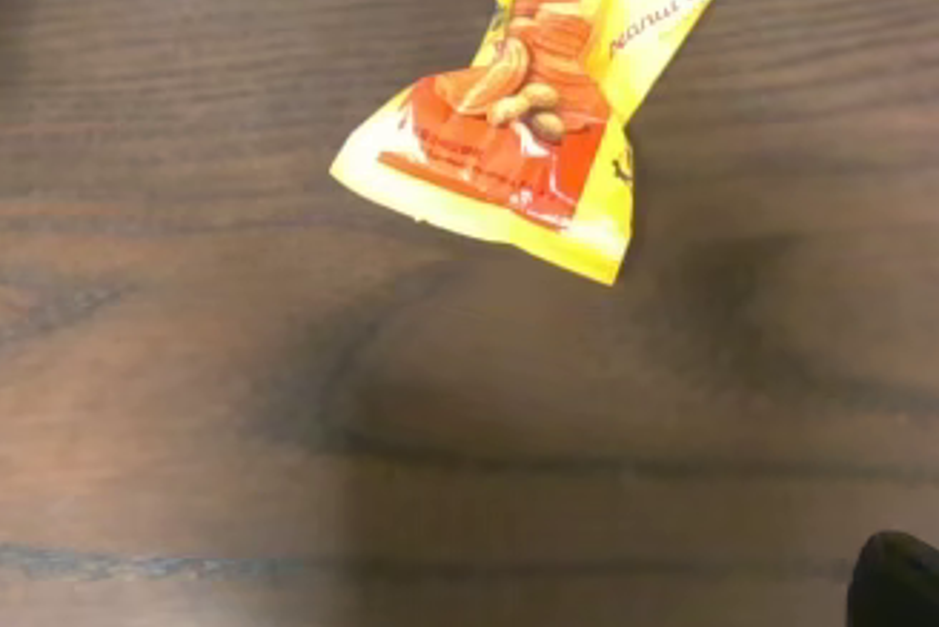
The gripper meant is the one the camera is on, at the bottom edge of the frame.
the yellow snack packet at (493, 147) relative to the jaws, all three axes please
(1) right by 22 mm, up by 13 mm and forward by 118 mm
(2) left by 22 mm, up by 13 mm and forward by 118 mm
(1)
